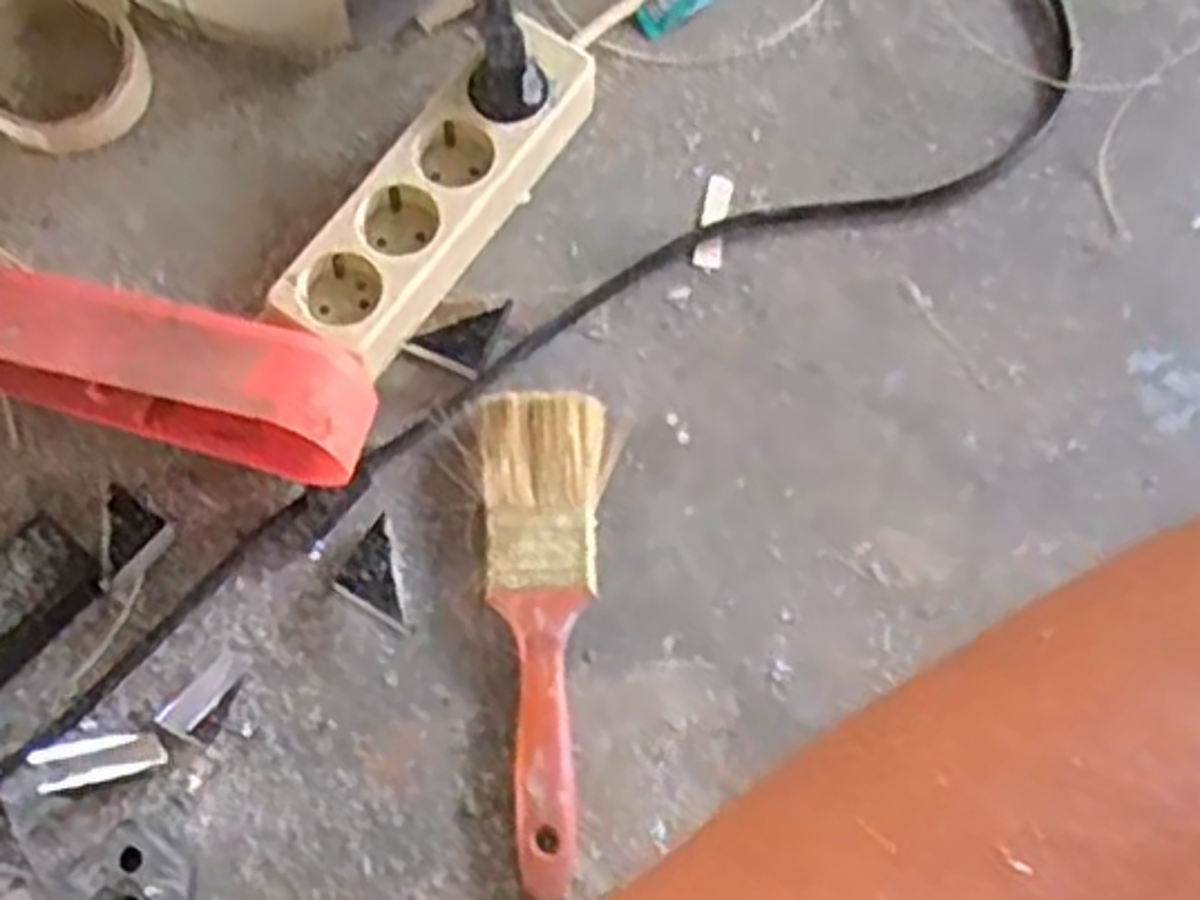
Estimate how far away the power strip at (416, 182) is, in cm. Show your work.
Opposite edges: (569, 41), (318, 337)
Actual size ≈ 18.9 cm
Size in the image = sqrt((569 - 318)^2 + (337 - 41)^2) = 388 px
Focal length ≈ 1350 px
Distance from the camera = focal length * actual size / size in the image = 1350 * 18.9 / 388 = 65.8 cm
